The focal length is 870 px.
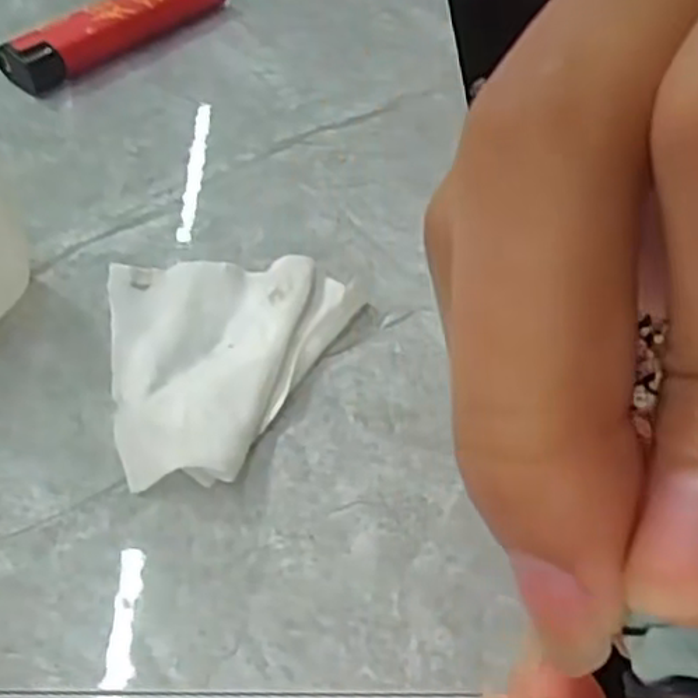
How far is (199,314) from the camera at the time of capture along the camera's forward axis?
199 mm

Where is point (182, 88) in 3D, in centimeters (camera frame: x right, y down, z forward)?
(-5.0, -7.7, 26.3)

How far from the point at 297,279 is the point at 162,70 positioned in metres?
0.103

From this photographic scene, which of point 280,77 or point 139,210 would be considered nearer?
point 139,210

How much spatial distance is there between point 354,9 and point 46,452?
195 millimetres

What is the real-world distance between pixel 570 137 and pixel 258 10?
24.6 centimetres

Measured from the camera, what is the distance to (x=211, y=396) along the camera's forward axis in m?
0.181

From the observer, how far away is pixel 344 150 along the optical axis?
0.250 meters

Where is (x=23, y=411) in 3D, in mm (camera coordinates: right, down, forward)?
(-69, 13, 184)

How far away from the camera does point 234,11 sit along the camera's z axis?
11.47 inches

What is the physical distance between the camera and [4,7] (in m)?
0.288

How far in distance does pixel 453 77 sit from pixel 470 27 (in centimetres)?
34.8

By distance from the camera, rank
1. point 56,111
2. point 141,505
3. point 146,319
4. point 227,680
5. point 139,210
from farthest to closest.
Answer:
1. point 56,111
2. point 139,210
3. point 146,319
4. point 141,505
5. point 227,680

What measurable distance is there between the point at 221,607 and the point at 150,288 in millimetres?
83

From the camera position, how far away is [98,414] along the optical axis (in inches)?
7.20

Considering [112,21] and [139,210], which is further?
[112,21]

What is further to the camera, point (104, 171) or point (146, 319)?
point (104, 171)

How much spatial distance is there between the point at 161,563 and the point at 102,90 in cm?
15.9

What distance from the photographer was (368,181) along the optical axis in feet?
0.791

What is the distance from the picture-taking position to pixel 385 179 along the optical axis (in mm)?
243

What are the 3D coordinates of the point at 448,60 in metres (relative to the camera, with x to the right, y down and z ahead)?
(0.032, -0.092, 0.286)

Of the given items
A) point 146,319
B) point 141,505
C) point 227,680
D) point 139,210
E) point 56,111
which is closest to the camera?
point 227,680

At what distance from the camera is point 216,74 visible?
269mm
